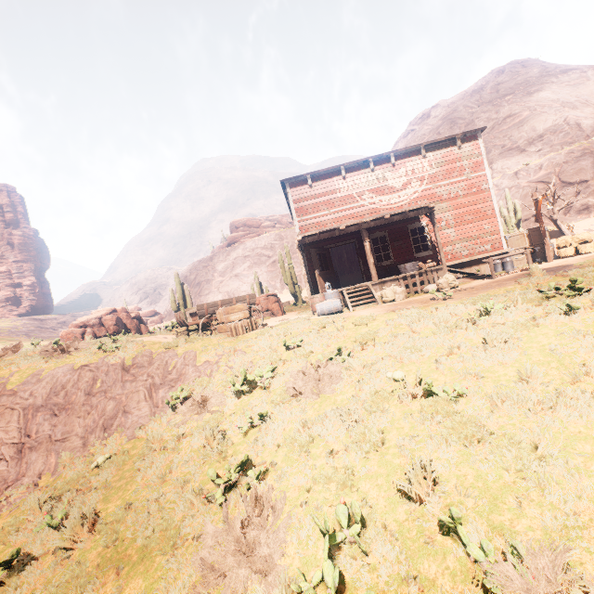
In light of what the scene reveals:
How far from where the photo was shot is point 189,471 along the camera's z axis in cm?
561

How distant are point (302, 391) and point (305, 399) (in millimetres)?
433

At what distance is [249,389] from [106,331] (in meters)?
12.5

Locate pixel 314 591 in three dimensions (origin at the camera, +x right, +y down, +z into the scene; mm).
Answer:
(163, 2791, 2812)

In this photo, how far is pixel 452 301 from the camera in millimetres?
9414

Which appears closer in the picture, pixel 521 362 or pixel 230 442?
pixel 521 362

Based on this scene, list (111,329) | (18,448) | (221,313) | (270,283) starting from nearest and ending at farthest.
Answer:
(18,448), (221,313), (111,329), (270,283)

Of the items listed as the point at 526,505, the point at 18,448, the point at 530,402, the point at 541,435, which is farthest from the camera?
the point at 18,448

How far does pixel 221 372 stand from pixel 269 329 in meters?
2.60

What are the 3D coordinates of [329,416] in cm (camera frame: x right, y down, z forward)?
(60, 225, 559)

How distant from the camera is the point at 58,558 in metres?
4.49

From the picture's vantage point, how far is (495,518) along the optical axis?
120 inches

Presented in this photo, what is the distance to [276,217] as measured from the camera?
64188 mm

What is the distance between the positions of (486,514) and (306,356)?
5393mm

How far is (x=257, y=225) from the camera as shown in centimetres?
5941

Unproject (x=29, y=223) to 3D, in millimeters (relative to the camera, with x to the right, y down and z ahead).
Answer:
(-54995, -15155, 61000)

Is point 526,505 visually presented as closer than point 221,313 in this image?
Yes

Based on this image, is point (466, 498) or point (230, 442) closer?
point (466, 498)

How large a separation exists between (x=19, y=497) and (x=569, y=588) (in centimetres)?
928

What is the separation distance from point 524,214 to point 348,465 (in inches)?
1229

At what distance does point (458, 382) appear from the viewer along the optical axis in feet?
17.3

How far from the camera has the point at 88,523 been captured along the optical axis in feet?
16.2

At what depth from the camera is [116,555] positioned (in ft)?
14.3
